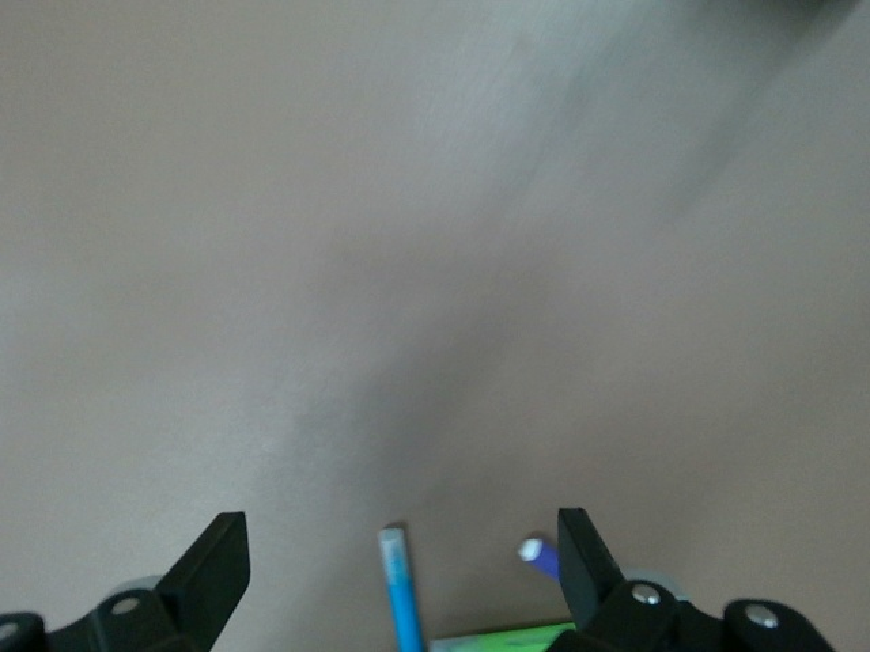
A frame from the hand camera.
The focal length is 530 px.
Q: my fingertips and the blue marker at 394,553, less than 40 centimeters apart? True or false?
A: True.
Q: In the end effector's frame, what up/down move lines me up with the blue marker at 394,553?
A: 11.0 centimeters down.
